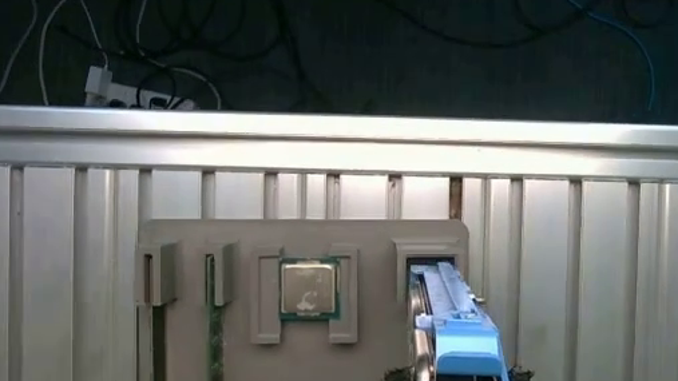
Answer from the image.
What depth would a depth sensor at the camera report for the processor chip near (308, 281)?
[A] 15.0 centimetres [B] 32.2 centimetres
[B] 32.2 centimetres
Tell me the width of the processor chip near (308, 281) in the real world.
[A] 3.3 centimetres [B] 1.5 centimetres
[A] 3.3 centimetres
